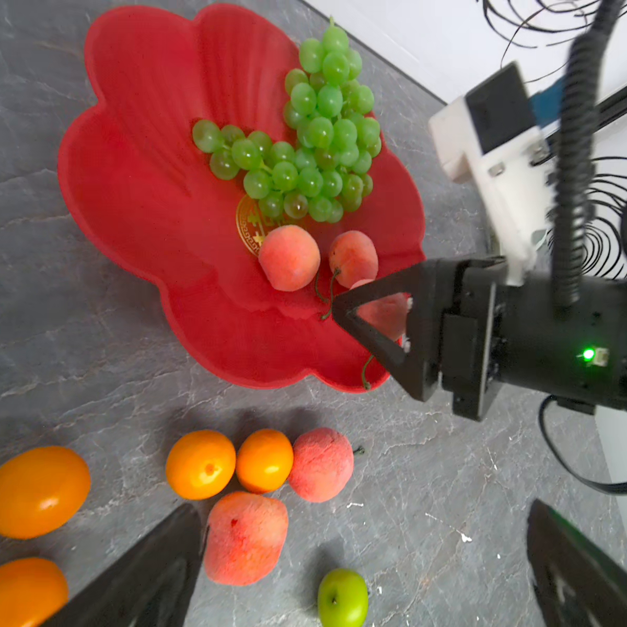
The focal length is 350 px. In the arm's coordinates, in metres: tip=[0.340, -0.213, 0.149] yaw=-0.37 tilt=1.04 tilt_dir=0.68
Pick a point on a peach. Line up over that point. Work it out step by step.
Peach: at (290, 253)
Going straight down, the gripper lands at: (215, 493)
Error right in the image ≈ 0.023 m
Error up in the image ≈ 0.132 m
Image right, in the arm's axes = (cos(yaw), sin(yaw)) = (cos(-0.37), sin(-0.37)) = (0.932, -0.362)
Image up, in the arm's axes = (-sin(yaw), cos(yaw)) = (0.362, 0.932)
Move = error right × image right + error up × image up = 0.023 × (0.932, -0.362) + 0.132 × (0.362, 0.932) = (0.069, 0.115) m
Target = tip + move = (0.340, -0.213) + (0.069, 0.115) = (0.409, -0.098) m
Distance to move = √(0.069² + 0.115²) = 0.134 m
Lined up already (within 0.02 m)? 0.134 ≥ 0.02, so no
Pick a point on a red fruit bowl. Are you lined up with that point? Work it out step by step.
Red fruit bowl: at (172, 70)
Going straight down, the gripper lands at: (215, 493)
Error right in the image ≈ -0.063 m
Error up in the image ≈ 0.218 m
Image right, in the arm's axes = (cos(yaw), sin(yaw)) = (cos(-0.37), sin(-0.37)) = (0.932, -0.362)
Image up, in the arm's axes = (-sin(yaw), cos(yaw)) = (0.362, 0.932)
Move = error right × image right + error up × image up = -0.063 × (0.932, -0.362) + 0.218 × (0.362, 0.932) = (0.020, 0.226) m
Target = tip + move = (0.340, -0.213) + (0.020, 0.226) = (0.360, 0.013) m
Distance to move = √(0.020² + 0.226²) = 0.227 m
Lined up (within 0.02 m)? 0.227 ≥ 0.02, so no
